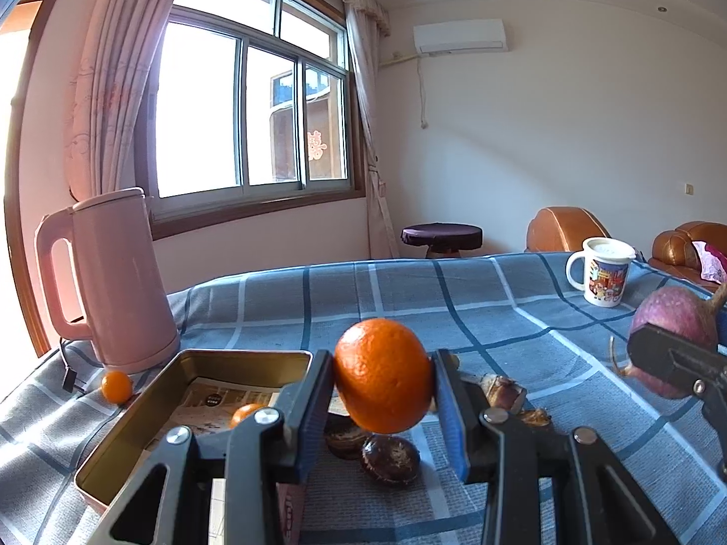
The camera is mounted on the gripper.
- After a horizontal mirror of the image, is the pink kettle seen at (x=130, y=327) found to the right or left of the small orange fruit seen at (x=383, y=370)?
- Right
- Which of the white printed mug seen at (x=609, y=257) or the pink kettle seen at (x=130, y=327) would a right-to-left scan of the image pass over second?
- The pink kettle
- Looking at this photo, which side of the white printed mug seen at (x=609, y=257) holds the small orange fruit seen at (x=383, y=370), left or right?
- Left
